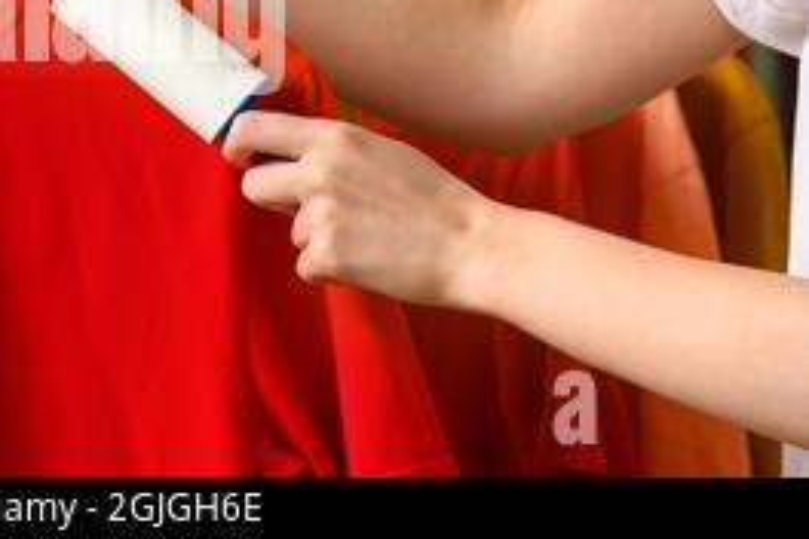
Need the closer of the yellow garment at <743, 182> and the lint roller at <157, 41> to the camera. -> the lint roller
distance camera the orange garment at <516, 362>
A rough figure will do. -> 2.1 meters
Guess how far point <160, 130> is from the lens. A rough figure will do. -> 2.0 meters
When you look at this picture and think about how far things are from the camera, which would you say is nearer, point <786, 335> or point <758, 136>? -> point <786, 335>
